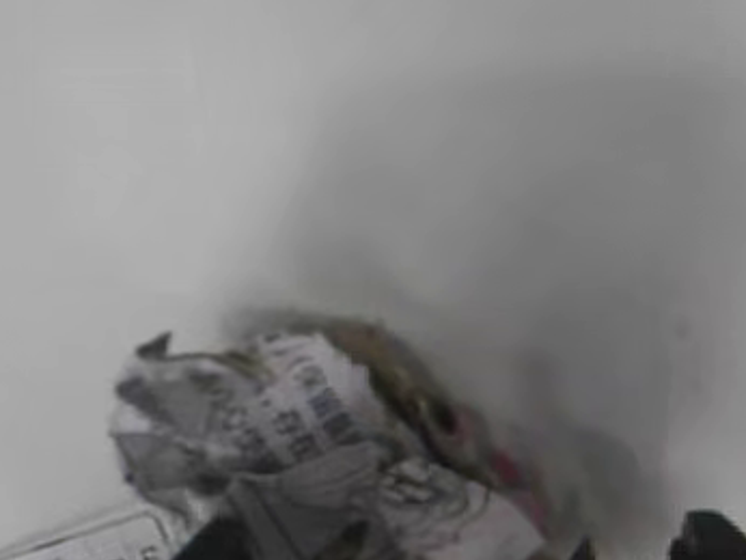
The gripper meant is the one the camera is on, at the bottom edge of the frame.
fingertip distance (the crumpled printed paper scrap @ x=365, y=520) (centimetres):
1
